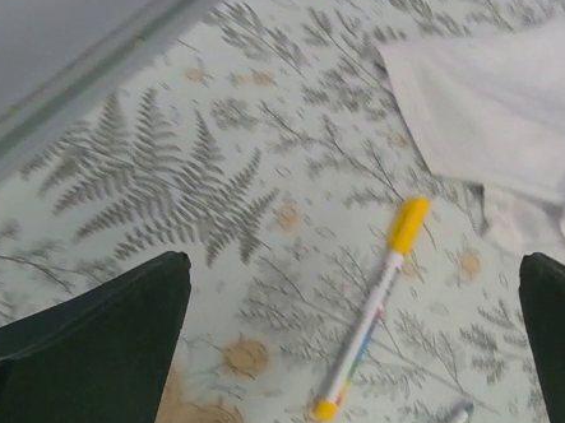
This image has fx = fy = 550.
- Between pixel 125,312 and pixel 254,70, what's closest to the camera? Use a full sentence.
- Checking pixel 125,312 against pixel 254,70, the one with less depth is pixel 125,312.
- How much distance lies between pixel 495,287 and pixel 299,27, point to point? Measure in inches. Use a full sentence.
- The distance of pixel 495,287 from pixel 299,27 is about 8.6 inches.
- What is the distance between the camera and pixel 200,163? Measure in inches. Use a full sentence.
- The scene depth at pixel 200,163 is 12.8 inches.
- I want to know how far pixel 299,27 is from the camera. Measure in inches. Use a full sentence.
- Measured from the camera, pixel 299,27 is 15.0 inches away.
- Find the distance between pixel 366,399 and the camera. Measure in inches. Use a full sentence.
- Pixel 366,399 appears at a camera distance of 11.3 inches.
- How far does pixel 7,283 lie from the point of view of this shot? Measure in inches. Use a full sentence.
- Pixel 7,283 has a depth from the camera of 11.1 inches.
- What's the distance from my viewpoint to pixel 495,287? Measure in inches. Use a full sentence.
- The depth of pixel 495,287 is 12.9 inches.
